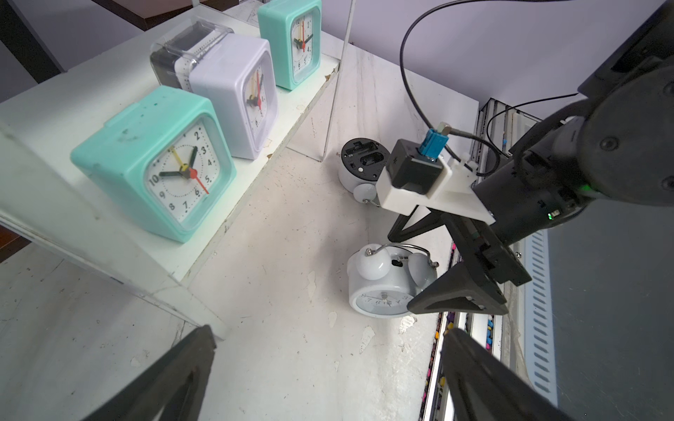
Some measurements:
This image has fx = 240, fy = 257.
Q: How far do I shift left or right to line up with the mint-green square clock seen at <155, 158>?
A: 8.2 centimeters to the left.
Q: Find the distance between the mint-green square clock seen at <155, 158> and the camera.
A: Approx. 11.1 centimeters.
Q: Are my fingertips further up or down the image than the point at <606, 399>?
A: Up.
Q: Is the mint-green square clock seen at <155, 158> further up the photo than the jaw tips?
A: Yes.
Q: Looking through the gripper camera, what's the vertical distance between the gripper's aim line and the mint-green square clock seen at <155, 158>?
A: 5.7 centimeters up.
